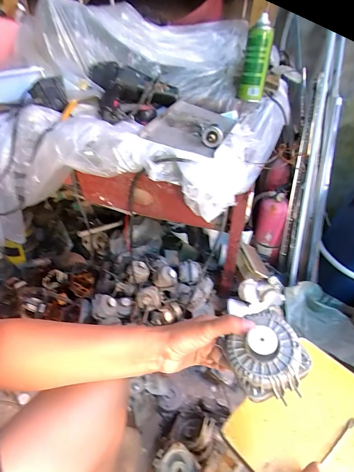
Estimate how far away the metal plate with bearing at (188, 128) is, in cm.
68.0
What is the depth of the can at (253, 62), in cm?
70.7
